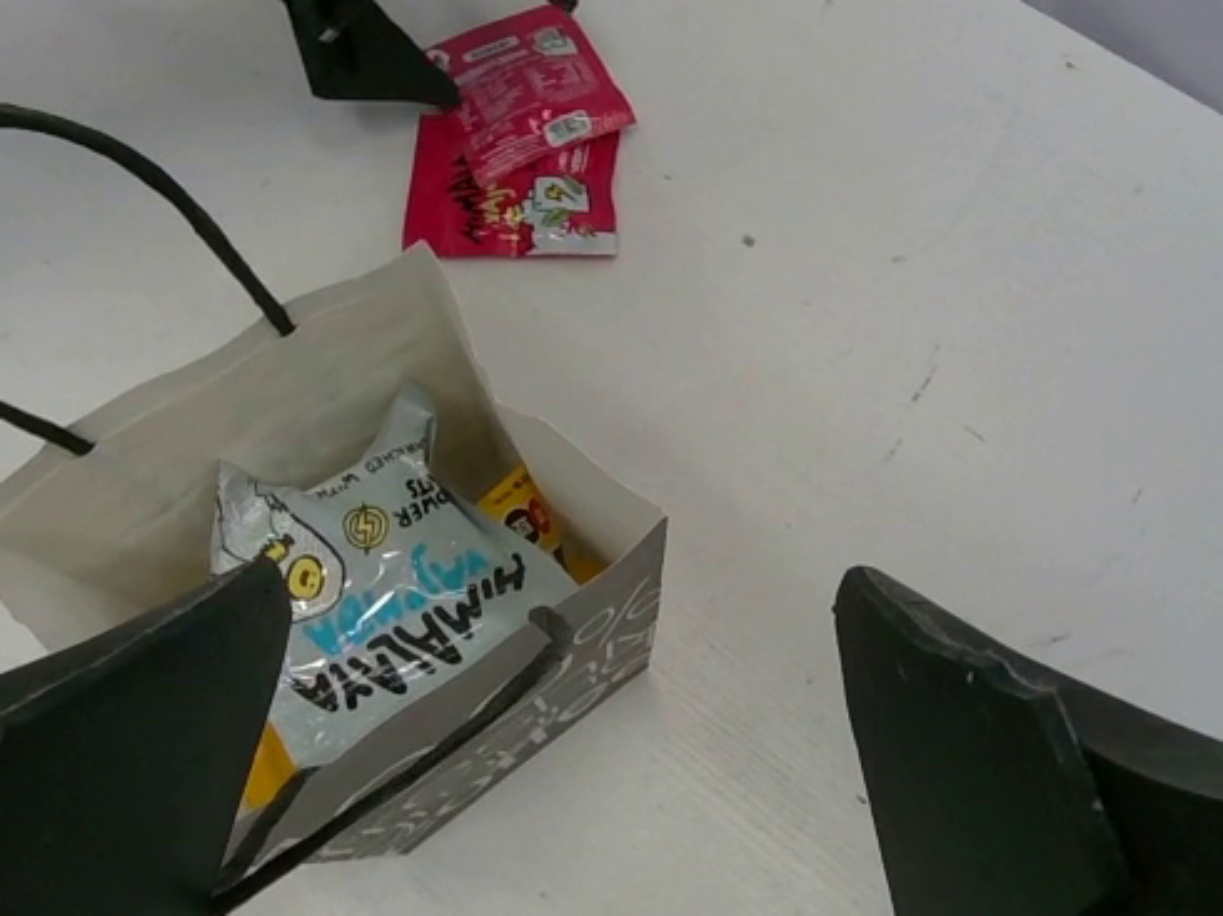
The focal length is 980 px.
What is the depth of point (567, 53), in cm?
52.1
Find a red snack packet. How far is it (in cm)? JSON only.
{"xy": [537, 88], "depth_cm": 50.7}
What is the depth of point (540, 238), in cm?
48.6
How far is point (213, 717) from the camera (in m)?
0.121
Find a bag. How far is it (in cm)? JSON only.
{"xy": [88, 537], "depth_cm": 25.1}
